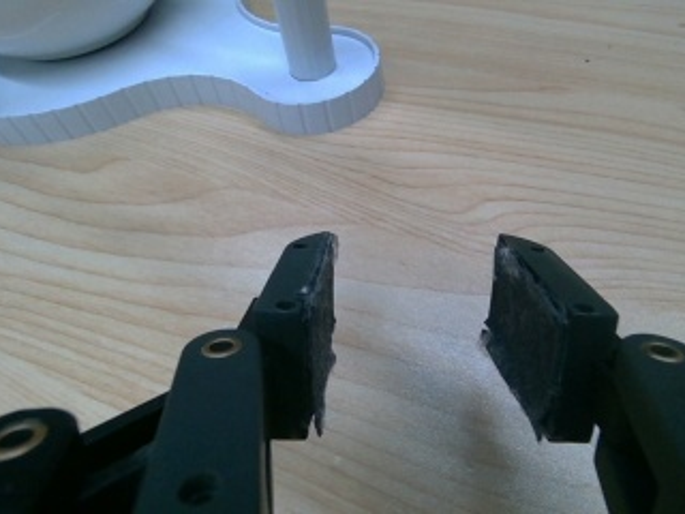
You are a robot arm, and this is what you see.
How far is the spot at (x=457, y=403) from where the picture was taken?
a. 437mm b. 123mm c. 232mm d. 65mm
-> b
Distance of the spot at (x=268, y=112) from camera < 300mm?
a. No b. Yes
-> b
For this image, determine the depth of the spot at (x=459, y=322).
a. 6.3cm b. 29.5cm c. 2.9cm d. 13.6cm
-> d
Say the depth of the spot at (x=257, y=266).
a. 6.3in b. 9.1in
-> a
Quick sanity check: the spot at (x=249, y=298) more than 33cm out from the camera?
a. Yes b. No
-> b
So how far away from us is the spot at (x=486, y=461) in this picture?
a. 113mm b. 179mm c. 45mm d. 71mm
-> a
